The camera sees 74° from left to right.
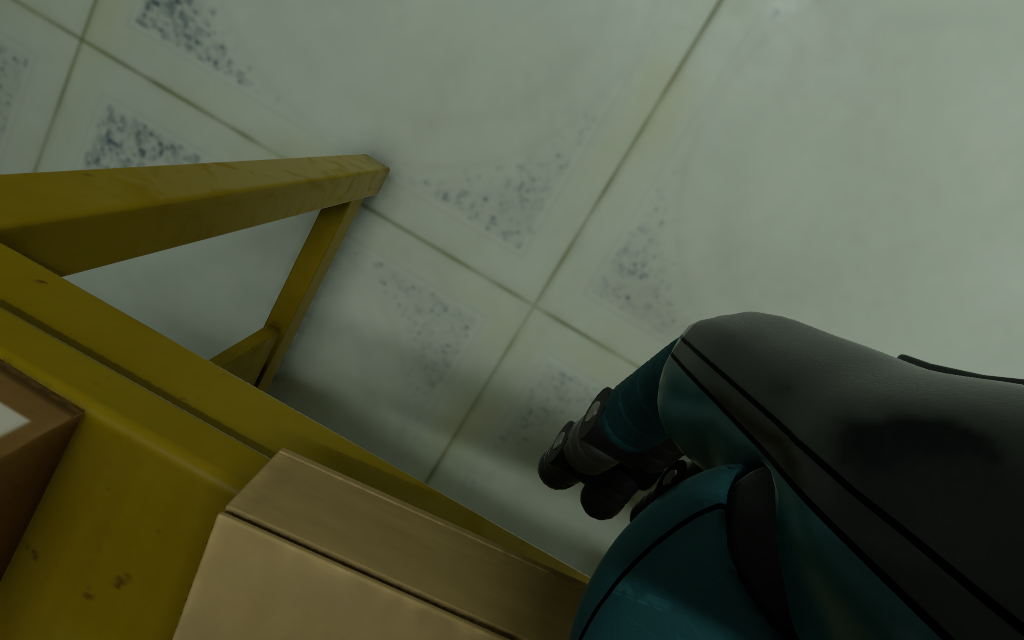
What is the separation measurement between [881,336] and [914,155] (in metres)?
0.20

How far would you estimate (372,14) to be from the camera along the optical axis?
0.74 metres

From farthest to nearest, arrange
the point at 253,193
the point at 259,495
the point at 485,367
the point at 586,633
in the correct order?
the point at 485,367
the point at 253,193
the point at 259,495
the point at 586,633

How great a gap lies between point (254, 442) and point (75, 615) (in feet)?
0.23

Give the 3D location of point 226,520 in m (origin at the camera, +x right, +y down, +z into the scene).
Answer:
(-0.063, 0.044, 0.151)

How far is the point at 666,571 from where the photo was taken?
0.281ft

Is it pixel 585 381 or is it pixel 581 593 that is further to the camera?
pixel 585 381

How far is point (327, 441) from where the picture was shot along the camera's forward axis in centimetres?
25.0

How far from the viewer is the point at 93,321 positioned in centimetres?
23.8

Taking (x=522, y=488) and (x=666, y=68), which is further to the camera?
(x=522, y=488)

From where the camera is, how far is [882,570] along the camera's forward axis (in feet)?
0.20

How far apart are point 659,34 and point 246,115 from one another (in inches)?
18.46

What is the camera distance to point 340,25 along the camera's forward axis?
2.449 feet

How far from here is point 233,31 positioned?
759mm

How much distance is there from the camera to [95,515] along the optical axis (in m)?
0.20

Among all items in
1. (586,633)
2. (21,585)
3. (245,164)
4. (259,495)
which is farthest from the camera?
(245,164)

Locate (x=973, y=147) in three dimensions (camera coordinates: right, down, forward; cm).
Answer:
(48.7, -18.2, 71.9)

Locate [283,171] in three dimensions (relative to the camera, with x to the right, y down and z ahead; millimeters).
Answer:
(-176, -114, 523)

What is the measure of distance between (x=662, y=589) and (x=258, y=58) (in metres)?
0.81

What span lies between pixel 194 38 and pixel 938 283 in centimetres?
87.5

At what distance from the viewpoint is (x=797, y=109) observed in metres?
0.72

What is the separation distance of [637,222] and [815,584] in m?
0.72

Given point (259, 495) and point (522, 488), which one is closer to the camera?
point (259, 495)
